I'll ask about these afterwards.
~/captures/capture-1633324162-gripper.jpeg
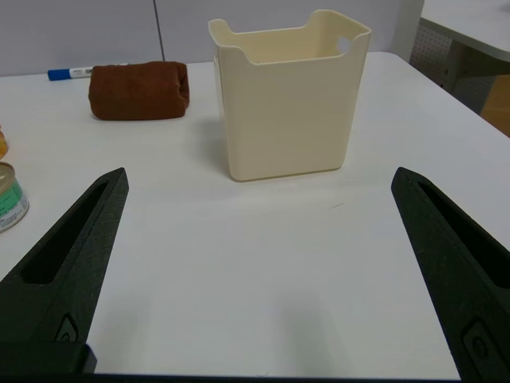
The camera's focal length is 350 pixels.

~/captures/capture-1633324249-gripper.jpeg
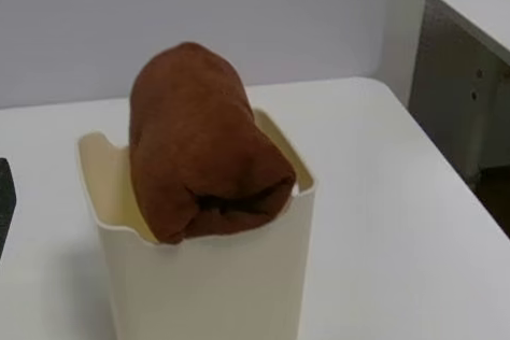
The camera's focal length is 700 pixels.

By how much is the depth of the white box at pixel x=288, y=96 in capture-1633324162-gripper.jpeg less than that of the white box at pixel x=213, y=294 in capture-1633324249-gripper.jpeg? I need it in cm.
11 cm
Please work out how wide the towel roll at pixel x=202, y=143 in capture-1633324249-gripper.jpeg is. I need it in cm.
7 cm
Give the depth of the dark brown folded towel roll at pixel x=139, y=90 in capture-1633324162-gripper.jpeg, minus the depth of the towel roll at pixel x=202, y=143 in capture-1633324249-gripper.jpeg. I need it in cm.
9 cm
